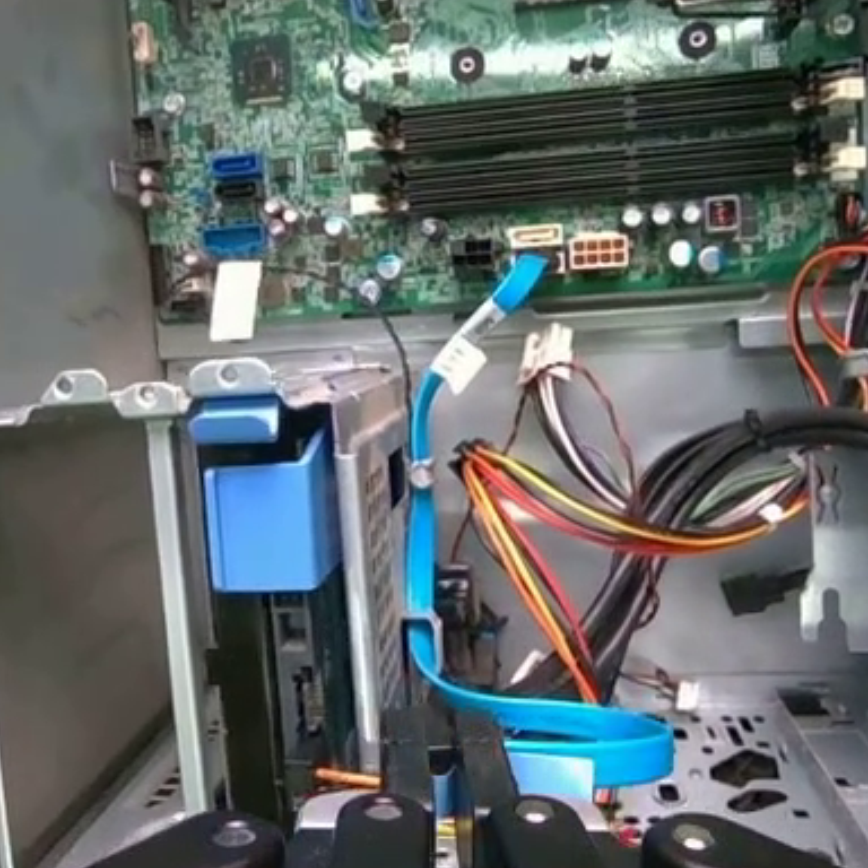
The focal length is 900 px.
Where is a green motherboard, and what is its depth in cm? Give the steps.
Position in the image: (417, 66)
Endpoints: (137, 87), (861, 74)
Apparent span = √((861 - 137)² + (87 - 74)²) = 724 px
Actual span ≈ 24.0 cm
Depth = focal length · actual span / apparent span = 900 · 24.0 / 724 = 29.8 cm
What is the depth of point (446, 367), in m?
0.265
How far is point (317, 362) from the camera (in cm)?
33.2
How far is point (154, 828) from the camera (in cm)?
23.1
